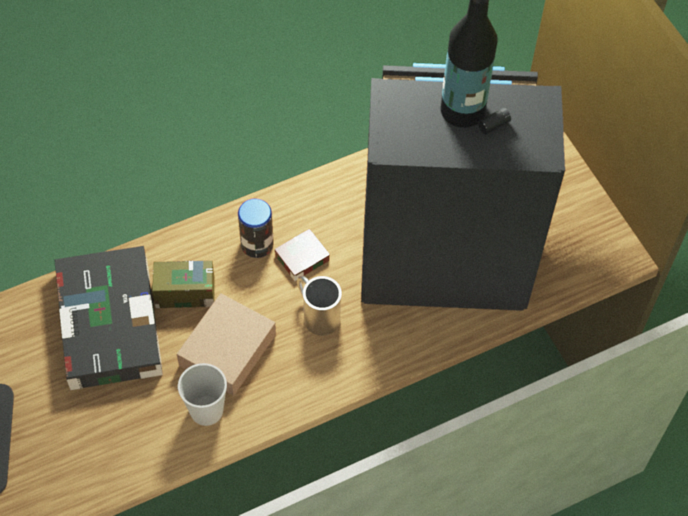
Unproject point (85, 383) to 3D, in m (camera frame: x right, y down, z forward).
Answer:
(-0.481, 0.233, 2.539)

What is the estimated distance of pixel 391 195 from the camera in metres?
2.319

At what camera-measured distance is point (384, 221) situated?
94.23 inches

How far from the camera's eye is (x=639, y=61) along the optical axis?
8.073ft

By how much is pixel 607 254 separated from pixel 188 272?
831 mm

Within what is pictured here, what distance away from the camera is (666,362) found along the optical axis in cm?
261.7

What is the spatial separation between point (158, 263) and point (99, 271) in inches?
4.54

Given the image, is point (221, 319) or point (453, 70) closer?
point (453, 70)

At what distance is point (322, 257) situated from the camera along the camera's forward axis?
267.8 centimetres

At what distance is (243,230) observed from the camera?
8.617 ft

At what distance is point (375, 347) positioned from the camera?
8.557ft

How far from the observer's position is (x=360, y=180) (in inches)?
110.31

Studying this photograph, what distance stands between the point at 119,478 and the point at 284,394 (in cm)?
33.9

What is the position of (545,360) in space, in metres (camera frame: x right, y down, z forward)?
(0.497, 0.253, 3.375)

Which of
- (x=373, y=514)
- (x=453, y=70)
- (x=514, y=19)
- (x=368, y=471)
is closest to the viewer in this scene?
(x=453, y=70)

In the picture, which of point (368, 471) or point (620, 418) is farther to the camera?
point (620, 418)

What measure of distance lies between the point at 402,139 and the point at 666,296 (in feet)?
4.710
